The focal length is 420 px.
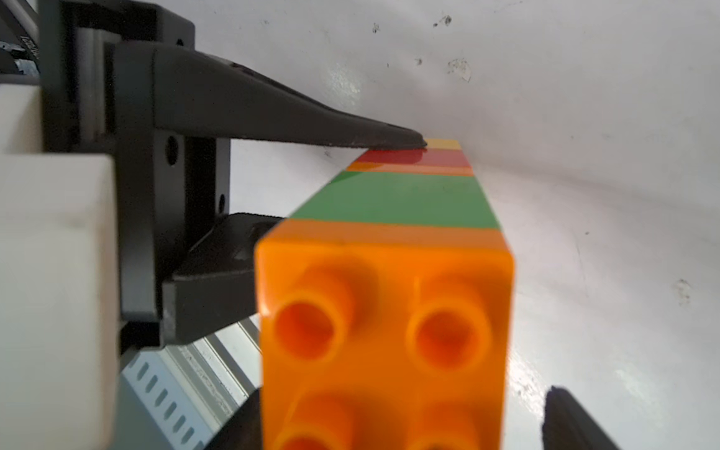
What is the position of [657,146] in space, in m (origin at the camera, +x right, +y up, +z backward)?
(0.130, 0.032, -0.166)

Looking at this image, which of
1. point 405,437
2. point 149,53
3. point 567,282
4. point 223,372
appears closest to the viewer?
point 405,437

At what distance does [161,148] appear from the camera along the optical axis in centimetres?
10.9

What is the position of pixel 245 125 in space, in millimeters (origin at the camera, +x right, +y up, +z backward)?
(-29, 25, -111)

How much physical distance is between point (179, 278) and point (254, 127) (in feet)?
0.14

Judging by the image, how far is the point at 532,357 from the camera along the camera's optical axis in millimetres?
204

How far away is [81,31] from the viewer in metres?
0.11

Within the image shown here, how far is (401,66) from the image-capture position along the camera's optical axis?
21.1 centimetres

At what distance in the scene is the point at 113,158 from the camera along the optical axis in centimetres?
10.9

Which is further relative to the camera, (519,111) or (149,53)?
(519,111)

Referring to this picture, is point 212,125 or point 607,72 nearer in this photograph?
point 212,125

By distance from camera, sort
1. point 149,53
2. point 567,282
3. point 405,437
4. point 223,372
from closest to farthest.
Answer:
point 405,437, point 149,53, point 567,282, point 223,372

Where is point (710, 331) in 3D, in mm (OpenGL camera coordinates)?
(152, -43, -168)

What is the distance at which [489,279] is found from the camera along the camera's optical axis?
0.06 metres

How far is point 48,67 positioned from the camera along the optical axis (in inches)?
4.15

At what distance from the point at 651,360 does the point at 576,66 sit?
12.9cm

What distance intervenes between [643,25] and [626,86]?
0.081ft

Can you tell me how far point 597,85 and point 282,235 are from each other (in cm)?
17.3

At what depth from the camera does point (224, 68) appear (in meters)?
0.11

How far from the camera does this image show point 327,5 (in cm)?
22.4

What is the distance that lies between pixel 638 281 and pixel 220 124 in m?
0.18

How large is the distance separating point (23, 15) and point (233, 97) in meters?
0.34
